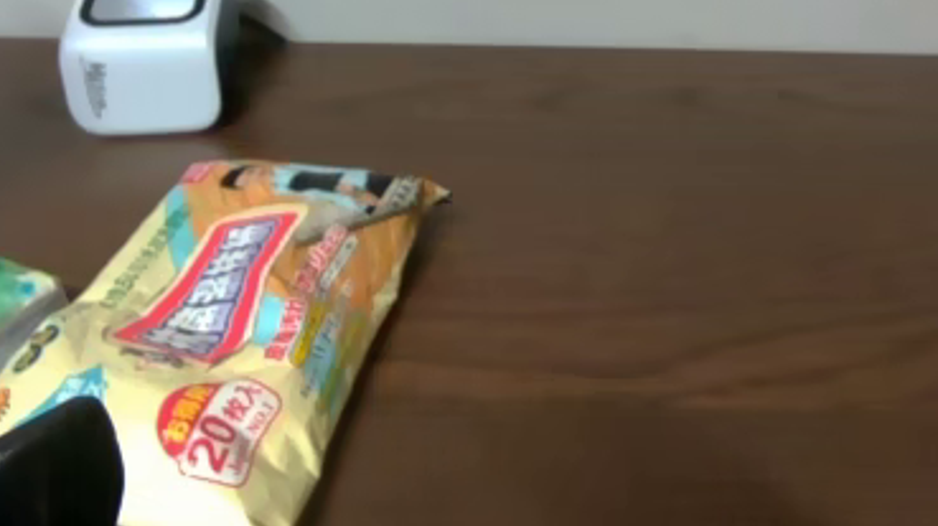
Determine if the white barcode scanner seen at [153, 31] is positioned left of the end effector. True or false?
True.
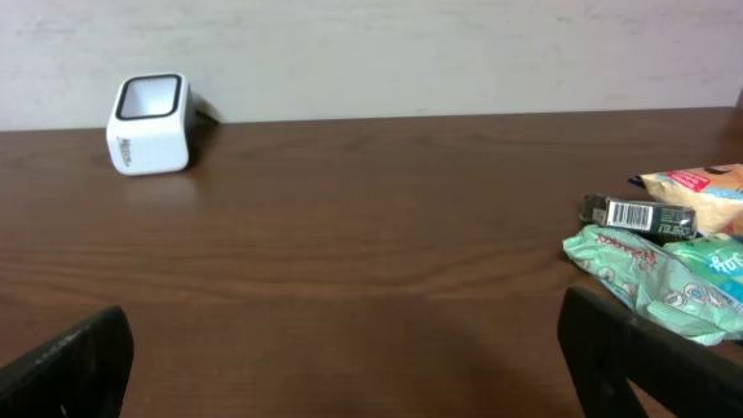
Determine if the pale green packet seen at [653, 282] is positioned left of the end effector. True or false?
False.
